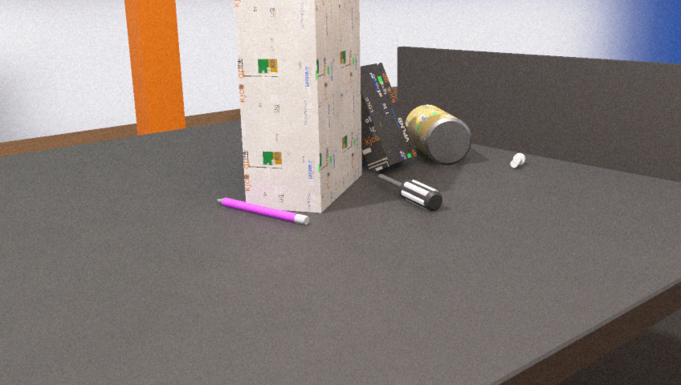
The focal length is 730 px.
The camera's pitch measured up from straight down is 74 degrees.
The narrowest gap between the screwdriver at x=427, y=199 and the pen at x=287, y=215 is 12.4 centimeters.
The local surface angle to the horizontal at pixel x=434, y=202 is 89 degrees.
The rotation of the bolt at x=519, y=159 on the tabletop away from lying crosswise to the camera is 64 degrees.
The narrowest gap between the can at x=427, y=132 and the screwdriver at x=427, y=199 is 11.2 centimeters.
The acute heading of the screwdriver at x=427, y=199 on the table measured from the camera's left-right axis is 65 degrees.
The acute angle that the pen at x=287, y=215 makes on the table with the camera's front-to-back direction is 52 degrees.
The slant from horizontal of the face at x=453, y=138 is 90 degrees.
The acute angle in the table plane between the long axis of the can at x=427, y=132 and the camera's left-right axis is 81 degrees.
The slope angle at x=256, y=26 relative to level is 90 degrees.
